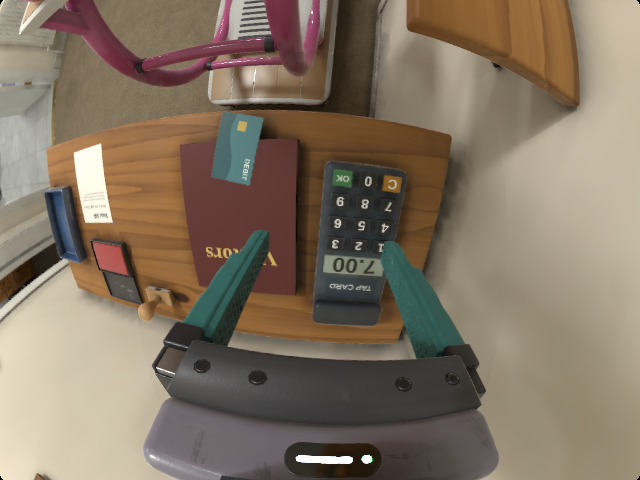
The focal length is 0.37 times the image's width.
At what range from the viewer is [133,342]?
1.146 ft

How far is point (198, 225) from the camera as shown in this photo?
307 millimetres

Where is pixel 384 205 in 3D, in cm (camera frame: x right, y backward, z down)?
(7.6, -27.2, -4.0)

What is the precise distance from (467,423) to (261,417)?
0.048 meters

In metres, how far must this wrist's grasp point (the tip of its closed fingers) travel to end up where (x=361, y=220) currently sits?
0.124

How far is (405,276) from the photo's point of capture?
4.80 inches

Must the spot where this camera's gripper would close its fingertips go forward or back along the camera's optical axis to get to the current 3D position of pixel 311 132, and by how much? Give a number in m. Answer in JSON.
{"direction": "forward", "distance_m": 0.108}

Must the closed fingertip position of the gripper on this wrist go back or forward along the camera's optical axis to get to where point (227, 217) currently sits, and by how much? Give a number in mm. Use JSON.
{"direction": "forward", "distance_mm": 134}

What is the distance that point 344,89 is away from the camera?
93.0 cm

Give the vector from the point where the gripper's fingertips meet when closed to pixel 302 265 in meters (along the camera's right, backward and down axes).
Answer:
(-0.030, -0.183, 0.033)

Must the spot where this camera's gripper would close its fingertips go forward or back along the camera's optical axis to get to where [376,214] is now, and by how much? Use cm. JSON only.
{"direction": "forward", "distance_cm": 11.4}

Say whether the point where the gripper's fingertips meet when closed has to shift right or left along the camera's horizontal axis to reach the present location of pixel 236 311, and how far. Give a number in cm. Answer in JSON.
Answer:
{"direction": "left", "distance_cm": 4.2}

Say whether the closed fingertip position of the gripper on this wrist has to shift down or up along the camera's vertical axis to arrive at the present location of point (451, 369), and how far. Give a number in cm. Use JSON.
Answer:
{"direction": "down", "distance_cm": 3.2}

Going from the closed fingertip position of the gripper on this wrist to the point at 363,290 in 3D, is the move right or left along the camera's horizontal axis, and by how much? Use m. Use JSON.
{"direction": "right", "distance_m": 0.056}

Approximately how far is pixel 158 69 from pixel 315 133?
0.455 m

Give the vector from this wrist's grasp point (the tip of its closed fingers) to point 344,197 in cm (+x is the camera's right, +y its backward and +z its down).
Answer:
(2.3, -10.2, -5.3)

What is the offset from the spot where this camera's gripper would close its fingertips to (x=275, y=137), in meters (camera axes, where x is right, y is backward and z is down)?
(-0.060, -0.111, -0.133)

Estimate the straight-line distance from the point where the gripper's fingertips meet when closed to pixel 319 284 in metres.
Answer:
0.166

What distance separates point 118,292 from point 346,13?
1360 mm

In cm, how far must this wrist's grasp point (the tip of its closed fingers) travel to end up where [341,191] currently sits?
12.2
